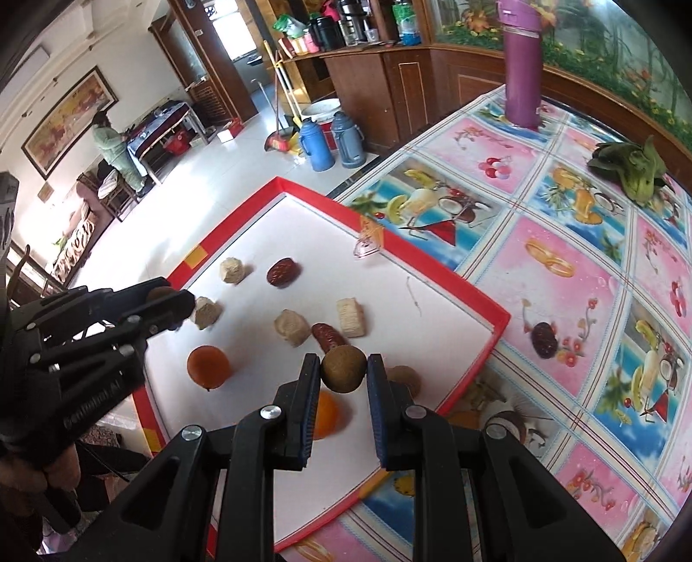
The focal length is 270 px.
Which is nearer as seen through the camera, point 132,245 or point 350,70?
point 350,70

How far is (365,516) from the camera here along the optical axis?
127mm

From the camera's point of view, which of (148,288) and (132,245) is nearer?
(148,288)

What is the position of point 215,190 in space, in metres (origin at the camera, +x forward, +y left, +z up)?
(1.926, 1.065, 0.844)

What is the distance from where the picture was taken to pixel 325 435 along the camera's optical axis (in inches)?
5.60

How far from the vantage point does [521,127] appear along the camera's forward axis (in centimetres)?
28.5

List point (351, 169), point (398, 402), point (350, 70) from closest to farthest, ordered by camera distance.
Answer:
1. point (398, 402)
2. point (350, 70)
3. point (351, 169)

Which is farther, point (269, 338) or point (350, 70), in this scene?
point (350, 70)

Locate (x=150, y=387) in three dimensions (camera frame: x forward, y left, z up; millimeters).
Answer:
(208, 197, -98)

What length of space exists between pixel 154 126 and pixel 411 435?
12.437 ft

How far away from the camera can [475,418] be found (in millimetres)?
146

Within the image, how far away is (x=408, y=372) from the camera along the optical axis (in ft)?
0.492

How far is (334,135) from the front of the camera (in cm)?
137.8

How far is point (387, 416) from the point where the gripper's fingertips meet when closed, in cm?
5.3

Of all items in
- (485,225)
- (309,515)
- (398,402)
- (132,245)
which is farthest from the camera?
(132,245)

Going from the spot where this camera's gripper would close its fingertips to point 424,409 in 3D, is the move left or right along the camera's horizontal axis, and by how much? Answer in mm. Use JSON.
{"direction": "right", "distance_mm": 26}

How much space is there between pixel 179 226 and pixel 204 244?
203.6 cm

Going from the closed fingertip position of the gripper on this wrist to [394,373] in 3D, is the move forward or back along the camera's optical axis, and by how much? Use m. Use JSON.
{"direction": "forward", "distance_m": 0.022}

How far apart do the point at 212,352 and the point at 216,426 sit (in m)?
0.060

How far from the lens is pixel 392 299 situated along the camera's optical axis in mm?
193

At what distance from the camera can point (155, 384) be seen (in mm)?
208

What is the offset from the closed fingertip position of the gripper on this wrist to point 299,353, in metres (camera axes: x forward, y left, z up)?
(0.058, 0.033, -0.008)

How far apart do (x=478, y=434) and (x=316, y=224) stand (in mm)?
224

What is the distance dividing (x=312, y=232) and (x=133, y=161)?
3708 millimetres

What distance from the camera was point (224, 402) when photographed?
0.181 metres

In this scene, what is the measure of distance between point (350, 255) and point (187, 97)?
5095 millimetres

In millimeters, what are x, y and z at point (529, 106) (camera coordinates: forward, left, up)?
(252, -282, 282)
